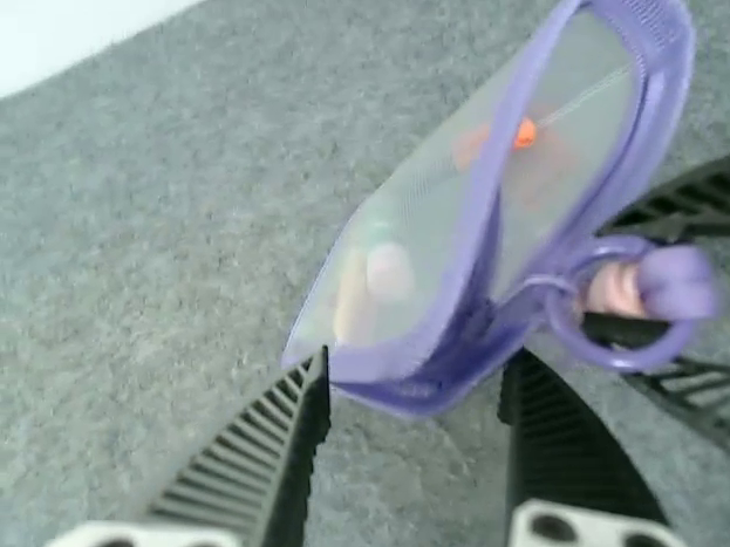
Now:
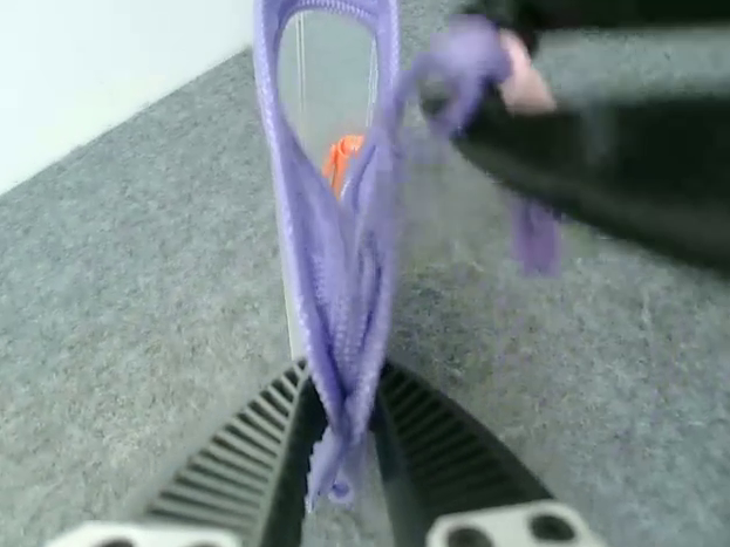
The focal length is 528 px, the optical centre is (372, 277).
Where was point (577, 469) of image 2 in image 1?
hidden
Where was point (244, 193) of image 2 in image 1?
[279, 111]
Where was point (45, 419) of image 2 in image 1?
[75, 311]
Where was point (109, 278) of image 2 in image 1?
[141, 182]
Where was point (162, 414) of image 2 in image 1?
[188, 317]
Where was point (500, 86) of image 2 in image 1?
moved
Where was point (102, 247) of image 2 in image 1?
[134, 151]
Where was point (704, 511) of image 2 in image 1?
[689, 460]
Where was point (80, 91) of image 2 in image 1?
out of view
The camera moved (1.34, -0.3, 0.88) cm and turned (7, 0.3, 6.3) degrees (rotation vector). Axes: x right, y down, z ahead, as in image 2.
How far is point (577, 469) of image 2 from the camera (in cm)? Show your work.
In image 1: hidden, so can't triangulate
Estimated depth ~ 25.8 cm
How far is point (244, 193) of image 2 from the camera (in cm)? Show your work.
In image 1: (279, 111)
Lens distortion: small
Corrected for the turn = (279, 111) rotated by (-7, -0.3, -6.3) degrees = (265, 190)
Parallax in x = 265 - 244 = 21 px
Pixels from centre = 265 - 372 = -107 px
Depth = (focal length * move right - pixels from centre * move ahead) / parallax = (528 * 1.34 - (-107) * 0.88) / 21 = (707.52 - (-94.16)) / 21 = 801.68 / 21 = 38.2 cm
